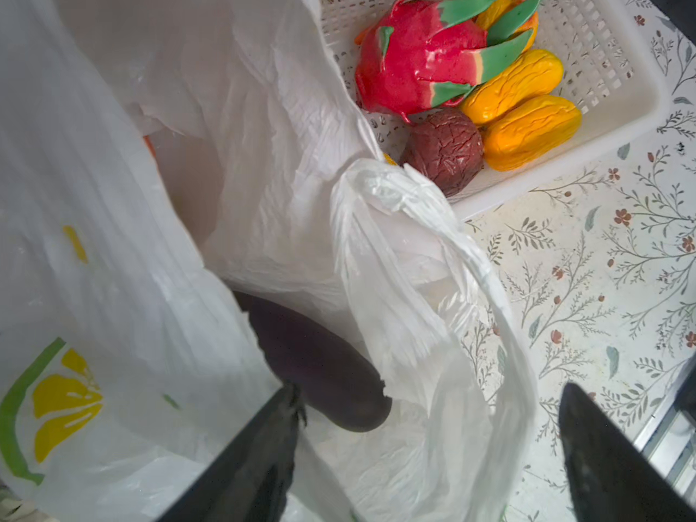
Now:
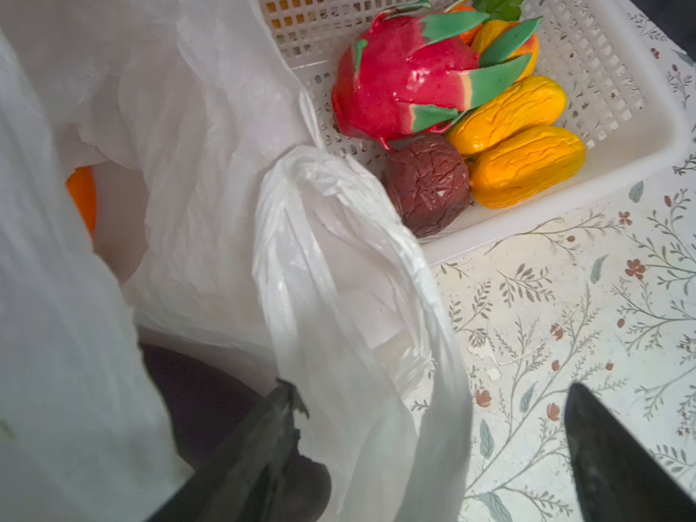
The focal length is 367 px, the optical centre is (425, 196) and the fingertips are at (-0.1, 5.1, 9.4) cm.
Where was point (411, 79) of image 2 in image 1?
[430, 59]
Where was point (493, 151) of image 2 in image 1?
[501, 120]
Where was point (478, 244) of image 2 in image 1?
[492, 204]
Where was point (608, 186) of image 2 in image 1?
[600, 148]
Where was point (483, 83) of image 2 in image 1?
[492, 59]
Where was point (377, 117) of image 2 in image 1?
[400, 95]
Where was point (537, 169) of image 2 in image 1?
[540, 134]
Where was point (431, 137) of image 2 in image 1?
[448, 110]
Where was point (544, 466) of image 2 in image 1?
[549, 378]
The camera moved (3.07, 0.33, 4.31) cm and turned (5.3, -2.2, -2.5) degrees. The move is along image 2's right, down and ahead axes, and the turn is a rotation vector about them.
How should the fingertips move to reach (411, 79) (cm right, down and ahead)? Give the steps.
Match in image 1: (430, 59)
Lens distortion: small
With the camera's turn undone = (430, 59) rotated by (-5.3, 2.2, 2.5) degrees = (449, 97)
Shift in x = 449 - 411 = 38 px
Pixels from centre = 449 - 425 = 24 px
Depth = (focal length × move right - pixels from centre × move ahead) / shift = (367 × 3.07 - 24 × 4.31) / 38 = (1126.69 - 103.44) / 38 = 1023.25 / 38 = 26.9 cm
Right of the camera ≈ -1.1 cm
Down from the camera ≈ -8.0 cm
Offset = (right, down, depth) - fingertips = (-1.1, -8.0, 26.9) - (-0.1, 5.1, 9.4) = (-1.0, -13.1, 17.5) cm
Would closing now pinch that exact spot? no
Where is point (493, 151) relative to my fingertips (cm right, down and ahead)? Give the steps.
Match in image 1: (501, 120)
Lens distortion: small
With the camera's turn undone = (501, 120) rotated by (-5.3, 2.2, 2.5) degrees = (517, 158)
Shift in x = 517 - 493 = 24 px
Pixels from centre = 517 - 425 = 92 px
Depth = (focal length × move right - pixels from centre × move ahead) / shift = (367 × 3.07 - 92 × 4.31) / 24 = (1126.69 - 396.52) / 24 = 730.17 / 24 = 30.4 cm
Right of the camera ≈ 5.6 cm
Down from the camera ≈ -3.5 cm
Offset = (right, down, depth) - fingertips = (5.6, -3.5, 30.4) - (-0.1, 5.1, 9.4) = (5.7, -8.6, 21.0) cm
Would closing now pinch that exact spot? no
